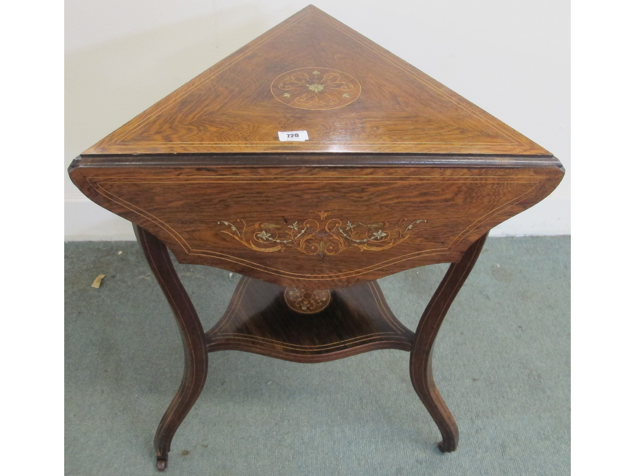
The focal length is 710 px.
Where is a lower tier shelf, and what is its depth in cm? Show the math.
Pixel: (307, 328)
Endpoints: (211, 328), (413, 334)
Apparent size = sqrt((413 - 211)^2 + (334 - 328)^2) = 202 px
Physical size: about 33.7 cm
Distance = focal length * physical size / apparent size = 710 * 33.7 / 202 = 118.5 cm
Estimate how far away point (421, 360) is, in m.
1.14
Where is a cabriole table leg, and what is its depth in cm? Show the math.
Pixel: (188, 339)
Endpoints: (155, 236), (167, 465)
Apparent size = sqrt((167 - 155)^2 + (465 - 236)^2) = 229 px
Physical size: about 35.4 cm
Distance = focal length * physical size / apparent size = 710 * 35.4 / 229 = 109.8 cm
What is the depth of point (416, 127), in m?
0.93
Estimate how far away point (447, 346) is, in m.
1.40
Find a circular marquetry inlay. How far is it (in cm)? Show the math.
Pixel: (315, 88)
Endpoints: (271, 87), (361, 89)
Apparent size = sqrt((361 - 271)^2 + (89 - 87)^2) = 90 px
Physical size: about 12.7 cm
Distance = focal length * physical size / apparent size = 710 * 12.7 / 90 = 100.2 cm
